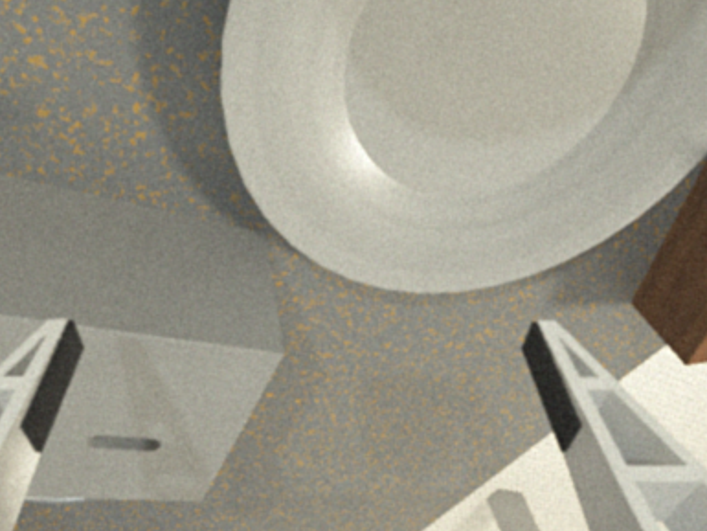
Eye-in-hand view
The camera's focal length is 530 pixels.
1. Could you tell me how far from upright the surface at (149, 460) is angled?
89 deg.
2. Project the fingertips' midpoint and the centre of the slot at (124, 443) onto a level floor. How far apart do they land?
9.9 centimeters.
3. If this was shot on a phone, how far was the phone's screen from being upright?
45 deg.
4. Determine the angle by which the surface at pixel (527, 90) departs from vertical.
90 deg.
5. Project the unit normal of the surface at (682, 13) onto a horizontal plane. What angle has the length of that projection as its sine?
22 deg.
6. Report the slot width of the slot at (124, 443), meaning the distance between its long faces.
0.8 centimeters.
